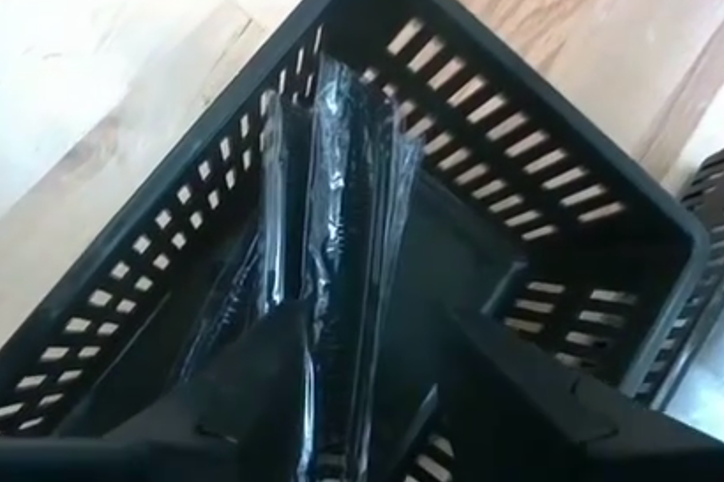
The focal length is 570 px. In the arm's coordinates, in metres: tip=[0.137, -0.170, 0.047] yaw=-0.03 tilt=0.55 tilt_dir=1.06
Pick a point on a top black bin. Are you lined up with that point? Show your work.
Top black bin: at (551, 168)
Going straight down, the gripper lands at: (300, 317)
Error right in the picture ≈ 0.058 m
Error up in the picture ≈ 0.040 m
Picture right, in the arm's axes = (cos(yaw), sin(yaw)) = (cos(-0.03), sin(-0.03)) = (1.000, -0.030)
Picture up, in the arm's axes = (-sin(yaw), cos(yaw)) = (0.030, 1.000)
Move = error right × picture right + error up × picture up = 0.058 × (1.000, -0.030) + 0.040 × (0.030, 1.000) = (0.059, 0.038) m
Goal = tip + move = (0.137, -0.170) + (0.059, 0.038) = (0.196, -0.132) m
Distance to move = √(0.059² + 0.038²) = 0.070 m
Lined up (within 0.02 m)? 0.070 ≥ 0.02, so no
